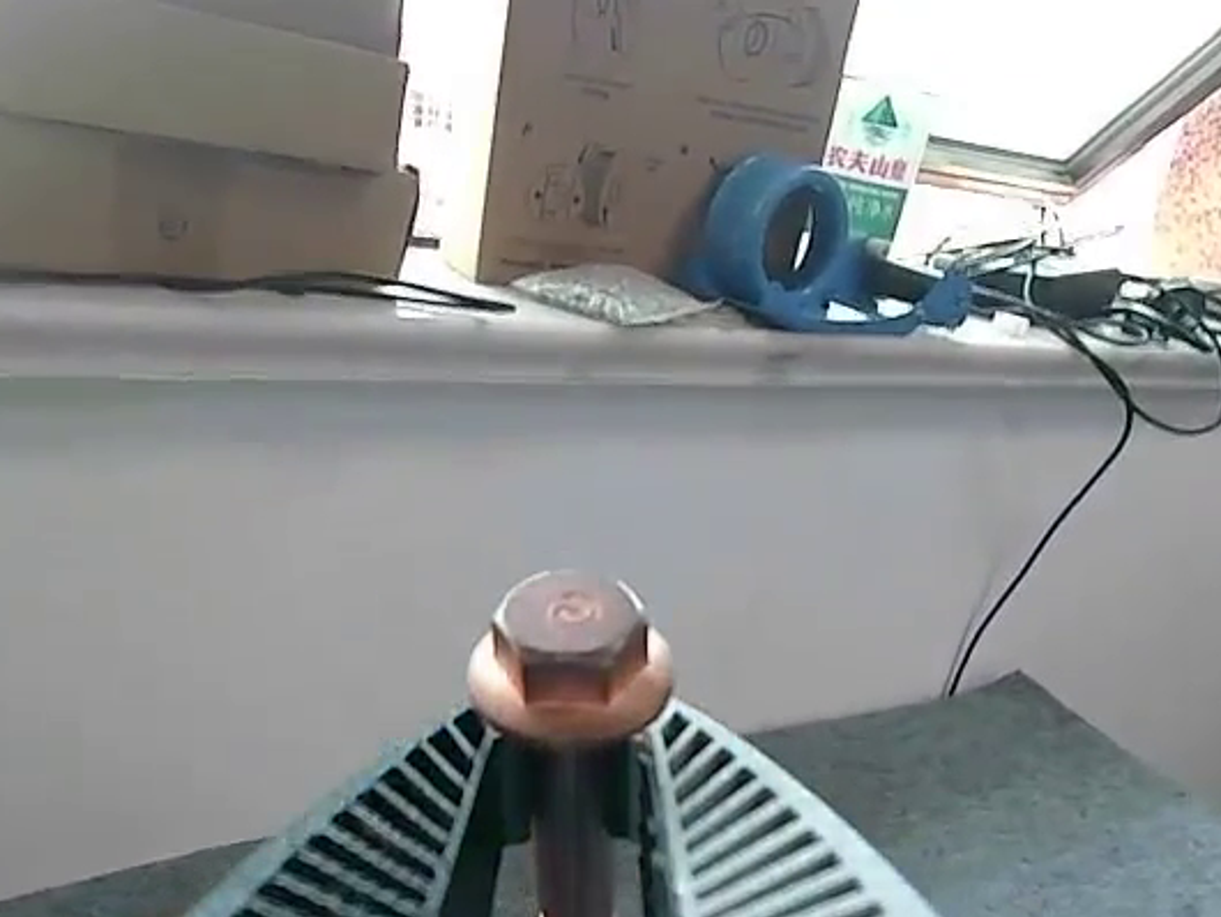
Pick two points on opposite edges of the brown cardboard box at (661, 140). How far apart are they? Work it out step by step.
True size: about 17.9 cm
Edges: (461, 140), (825, 140)
Size in pixels = 825 - 461 = 364 px
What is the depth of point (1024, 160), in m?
1.19
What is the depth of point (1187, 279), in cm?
76.0
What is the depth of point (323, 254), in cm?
36.9
